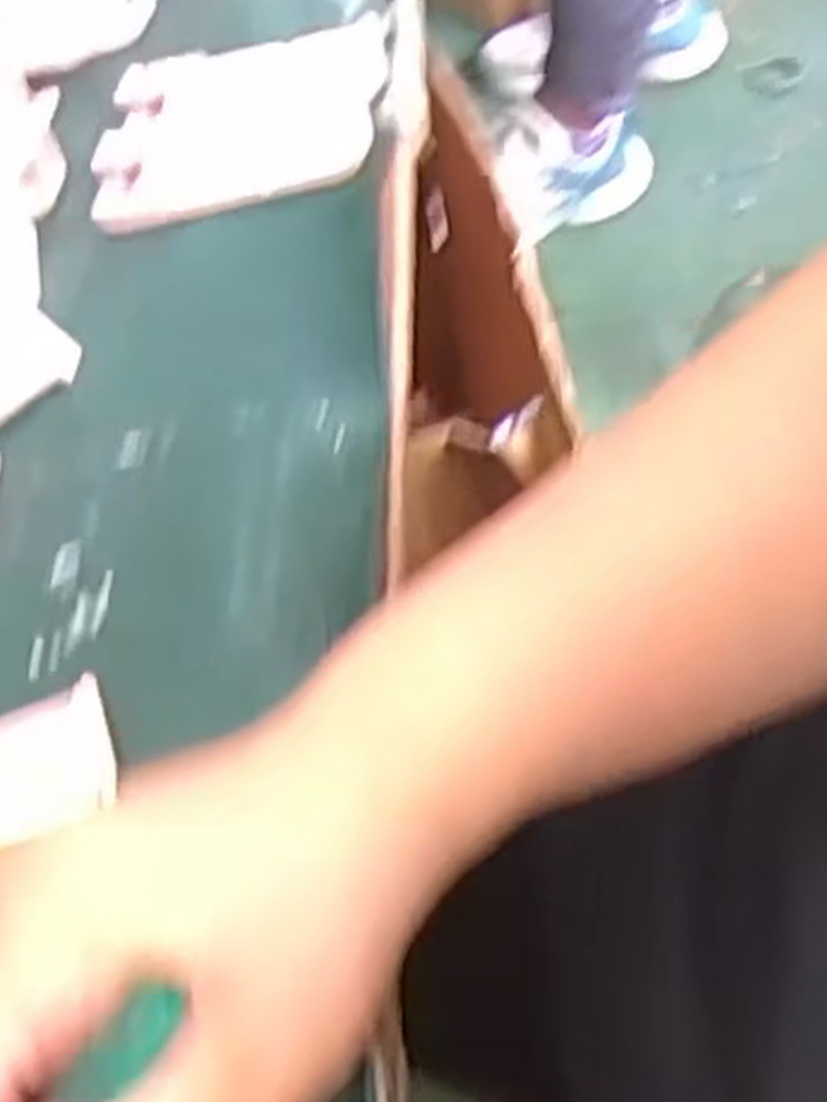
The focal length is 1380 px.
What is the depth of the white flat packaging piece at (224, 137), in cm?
54.9
